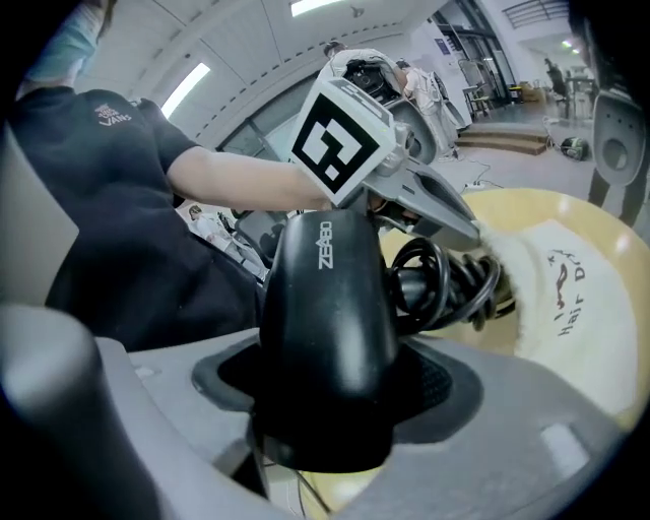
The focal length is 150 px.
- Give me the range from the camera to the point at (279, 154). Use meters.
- 2.84 m
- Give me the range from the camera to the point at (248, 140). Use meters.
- 2.64 m
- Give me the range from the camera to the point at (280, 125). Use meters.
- 2.62 m
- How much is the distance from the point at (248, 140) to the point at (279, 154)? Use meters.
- 0.81 m
